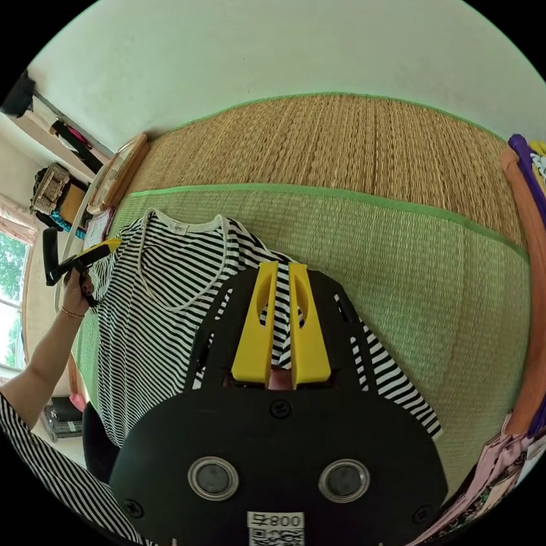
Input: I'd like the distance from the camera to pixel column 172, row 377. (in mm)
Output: 264 mm
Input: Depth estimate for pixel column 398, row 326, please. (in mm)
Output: 168 mm
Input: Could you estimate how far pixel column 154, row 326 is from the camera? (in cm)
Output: 30.4 cm
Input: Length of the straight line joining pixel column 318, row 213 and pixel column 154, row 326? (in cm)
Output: 35.7 cm
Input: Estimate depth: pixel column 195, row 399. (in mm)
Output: 47 mm
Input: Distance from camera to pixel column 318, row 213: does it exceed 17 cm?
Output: yep
